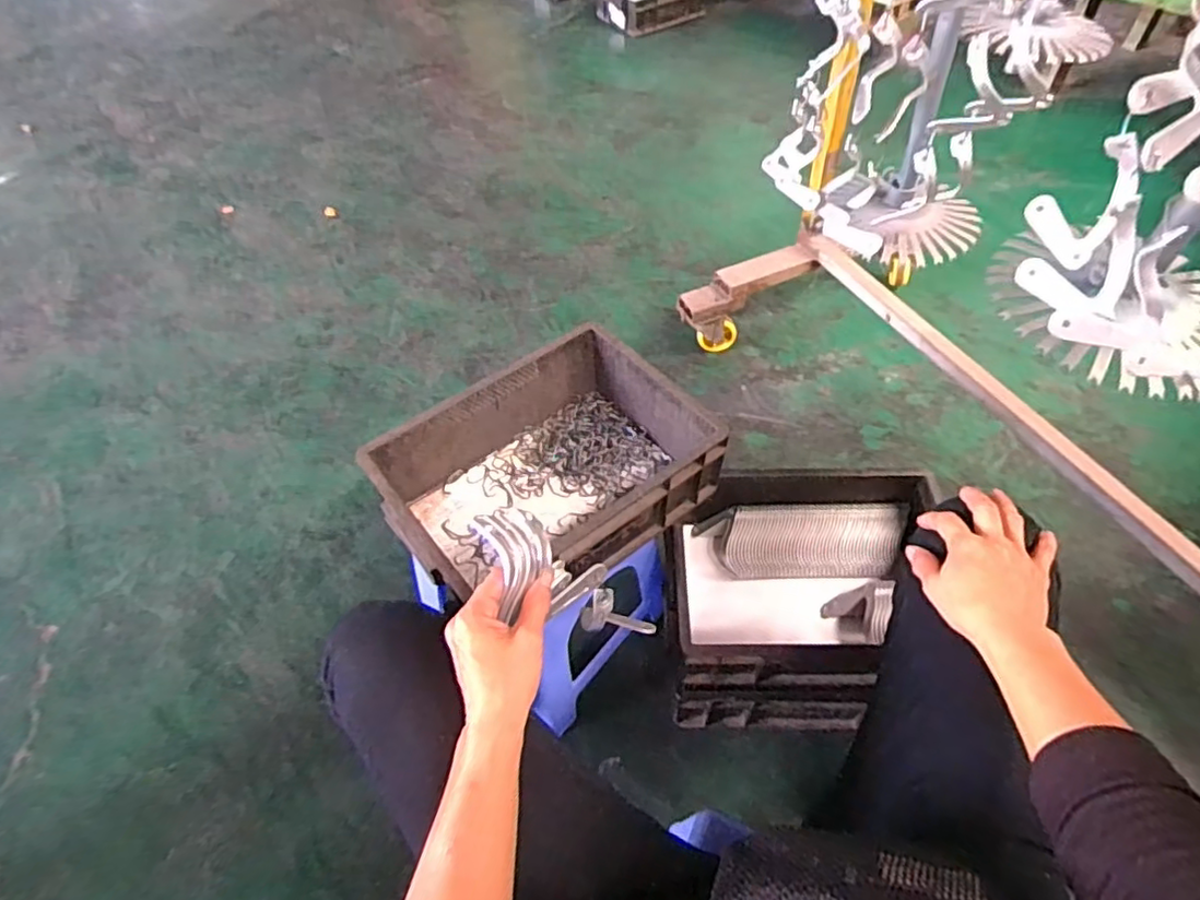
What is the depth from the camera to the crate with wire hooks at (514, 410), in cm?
79.3
